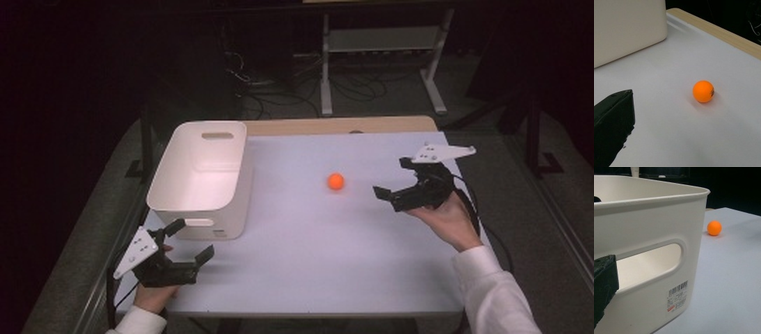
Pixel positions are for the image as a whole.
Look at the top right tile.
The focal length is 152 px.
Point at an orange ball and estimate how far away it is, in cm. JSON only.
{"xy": [704, 91], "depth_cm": 26.1}
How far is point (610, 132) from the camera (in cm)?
6.1
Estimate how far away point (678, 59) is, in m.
0.376
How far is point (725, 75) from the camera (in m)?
0.331
